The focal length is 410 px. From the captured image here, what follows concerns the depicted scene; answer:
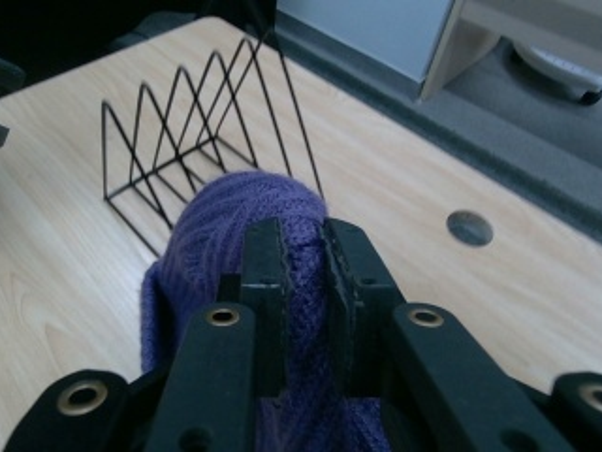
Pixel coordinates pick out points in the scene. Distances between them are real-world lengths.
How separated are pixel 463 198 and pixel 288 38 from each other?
1.58 m

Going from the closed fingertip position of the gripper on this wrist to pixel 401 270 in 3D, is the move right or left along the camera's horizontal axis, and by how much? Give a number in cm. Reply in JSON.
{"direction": "right", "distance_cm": 10.0}

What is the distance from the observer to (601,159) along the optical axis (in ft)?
4.79

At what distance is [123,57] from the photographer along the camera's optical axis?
59.7cm

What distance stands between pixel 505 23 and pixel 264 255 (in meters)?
1.47

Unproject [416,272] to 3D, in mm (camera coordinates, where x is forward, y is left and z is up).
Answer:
(416, -114, -46)

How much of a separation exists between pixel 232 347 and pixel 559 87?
6.655 feet

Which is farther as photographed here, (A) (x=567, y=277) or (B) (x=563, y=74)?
(B) (x=563, y=74)

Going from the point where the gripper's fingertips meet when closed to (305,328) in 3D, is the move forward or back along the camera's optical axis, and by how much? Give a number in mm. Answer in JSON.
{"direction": "back", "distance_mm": 19}

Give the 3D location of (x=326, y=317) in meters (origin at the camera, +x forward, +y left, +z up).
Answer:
(0.095, -0.006, -0.021)

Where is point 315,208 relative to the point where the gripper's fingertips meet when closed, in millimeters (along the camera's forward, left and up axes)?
(20, -5, 12)

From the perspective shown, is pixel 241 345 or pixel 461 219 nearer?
pixel 241 345

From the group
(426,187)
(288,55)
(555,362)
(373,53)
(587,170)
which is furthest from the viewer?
(288,55)

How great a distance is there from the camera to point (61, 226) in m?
0.41

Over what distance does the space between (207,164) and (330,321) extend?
413 millimetres

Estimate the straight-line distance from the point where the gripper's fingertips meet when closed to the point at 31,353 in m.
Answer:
0.33

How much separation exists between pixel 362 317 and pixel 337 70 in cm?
173.7

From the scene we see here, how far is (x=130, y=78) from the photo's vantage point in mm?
569

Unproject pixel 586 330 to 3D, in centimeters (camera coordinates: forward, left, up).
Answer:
(39.7, -26.1, -9.6)

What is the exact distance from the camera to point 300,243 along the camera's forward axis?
10.9cm

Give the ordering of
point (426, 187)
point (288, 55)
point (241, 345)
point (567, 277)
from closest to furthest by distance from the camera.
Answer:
1. point (241, 345)
2. point (567, 277)
3. point (426, 187)
4. point (288, 55)

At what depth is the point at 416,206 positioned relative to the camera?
0.47 m

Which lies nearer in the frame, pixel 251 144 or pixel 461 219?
pixel 461 219

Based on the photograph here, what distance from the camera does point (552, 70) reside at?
5.336 ft

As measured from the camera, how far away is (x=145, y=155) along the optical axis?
0.48m

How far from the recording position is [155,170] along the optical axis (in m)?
0.46

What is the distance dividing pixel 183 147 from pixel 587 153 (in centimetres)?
149.6
